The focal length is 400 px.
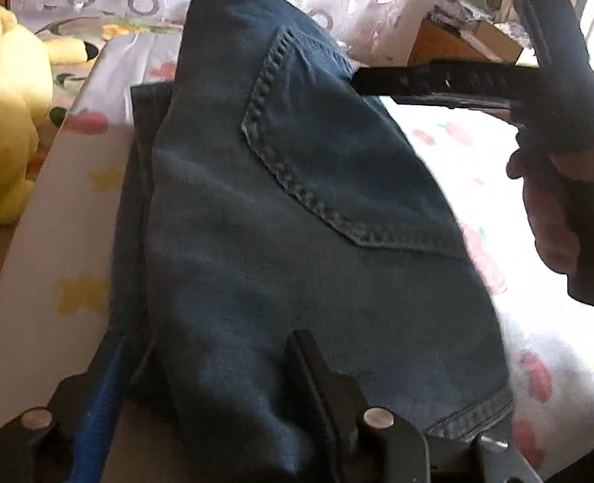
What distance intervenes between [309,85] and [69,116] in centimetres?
16.7

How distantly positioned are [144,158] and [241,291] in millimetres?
120

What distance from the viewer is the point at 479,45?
170.8cm

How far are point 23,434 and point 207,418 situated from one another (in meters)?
0.052

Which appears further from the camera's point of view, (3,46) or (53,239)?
(3,46)

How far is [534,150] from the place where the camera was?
194mm

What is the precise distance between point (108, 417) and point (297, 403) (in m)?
0.051

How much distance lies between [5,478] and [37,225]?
0.487 feet

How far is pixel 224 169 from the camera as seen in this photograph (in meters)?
0.165

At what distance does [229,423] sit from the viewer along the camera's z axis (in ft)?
0.323

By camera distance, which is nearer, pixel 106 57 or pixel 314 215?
pixel 314 215

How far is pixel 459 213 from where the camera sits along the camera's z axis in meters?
0.325

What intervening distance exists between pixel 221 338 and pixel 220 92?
0.126m

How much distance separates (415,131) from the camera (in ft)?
1.354

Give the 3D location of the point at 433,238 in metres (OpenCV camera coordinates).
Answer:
(0.062, -0.001, 0.174)

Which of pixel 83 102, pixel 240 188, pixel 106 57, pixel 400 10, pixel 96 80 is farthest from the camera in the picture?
pixel 400 10

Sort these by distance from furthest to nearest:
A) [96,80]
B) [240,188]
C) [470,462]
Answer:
[96,80]
[240,188]
[470,462]

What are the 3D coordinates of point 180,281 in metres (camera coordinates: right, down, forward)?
(-0.037, 0.013, 0.126)

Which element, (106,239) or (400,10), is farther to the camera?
(400,10)

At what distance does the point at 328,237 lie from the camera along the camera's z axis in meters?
0.158

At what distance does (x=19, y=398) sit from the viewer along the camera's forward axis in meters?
0.109

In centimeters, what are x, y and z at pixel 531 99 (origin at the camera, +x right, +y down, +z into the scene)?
(11.2, -6.3, 15.6)

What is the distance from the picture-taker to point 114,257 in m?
0.164
